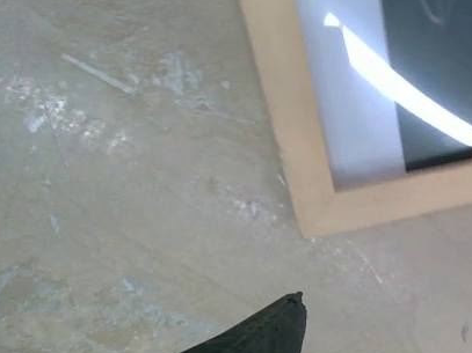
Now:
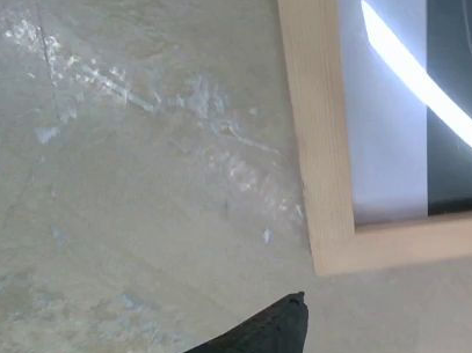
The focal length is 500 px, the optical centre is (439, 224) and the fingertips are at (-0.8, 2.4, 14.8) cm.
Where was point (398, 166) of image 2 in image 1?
[370, 128]
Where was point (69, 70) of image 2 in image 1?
[49, 59]
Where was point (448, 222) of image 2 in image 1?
[426, 177]
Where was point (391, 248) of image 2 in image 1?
[374, 206]
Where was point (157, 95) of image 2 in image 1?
[133, 77]
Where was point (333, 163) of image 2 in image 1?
[307, 130]
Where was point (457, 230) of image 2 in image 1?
[436, 185]
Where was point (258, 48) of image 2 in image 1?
[222, 22]
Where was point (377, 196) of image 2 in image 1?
[353, 157]
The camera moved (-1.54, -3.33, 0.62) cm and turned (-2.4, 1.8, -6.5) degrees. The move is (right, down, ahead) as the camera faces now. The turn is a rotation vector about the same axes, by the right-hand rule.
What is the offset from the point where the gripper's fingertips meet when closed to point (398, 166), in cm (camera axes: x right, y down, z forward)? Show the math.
Match in image 1: (370, 128)
Lens distortion: small
Corrected for the turn = (370, 128) rotated by (2.4, -1.8, 6.5) degrees = (366, 97)
Disparity in y = 97 - 166 = -69 px
Pixels from centre = 97 - 224 = -127 px
Depth = (focal length * move down - pixels from centre * move ahead) / disparity = (500 * (-3.33) - (-127) * 0.62) / (-69) = (-1665 - (-78.74)) / (-69) = -1586.26 / (-69) = 23.0 cm
Right of the camera = (x - centre x) * depth / focal length = (398 - 439) * 23.0 / 500 = -1.9 cm
Down from the camera = (y - centre y) * depth / focal length = (166 - 224) * 23.0 / 500 = -2.7 cm
Offset = (right, down, depth) - fingertips = (-1.9, -2.7, 23.0) - (-0.8, 2.4, 14.8) = (-1.1, -5.1, 8.2) cm
Between the fingers? no
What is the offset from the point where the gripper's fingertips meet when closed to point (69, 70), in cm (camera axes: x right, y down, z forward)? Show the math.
Match in image 1: (49, 59)
Lens distortion: small
Corrected for the turn = (49, 59) rotated by (2.4, -1.8, 6.5) degrees = (40, -15)
Disparity in y = -15 - 70 = -85 px
Pixels from centre = -15 - 224 = -239 px
Depth = (focal length * move down - pixels from centre * move ahead) / disparity = (500 * (-3.33) - (-239) * 0.62) / (-85) = (-1665 - (-148.18)) / (-85) = -1516.82 / (-85) = 17.8 cm
Right of the camera: about -13.4 cm
Down from the camera: about -5.6 cm
Offset = (right, down, depth) - fingertips = (-13.4, -5.6, 17.8) - (-0.8, 2.4, 14.8) = (-12.6, -8.0, 3.0) cm
Between the fingers? no
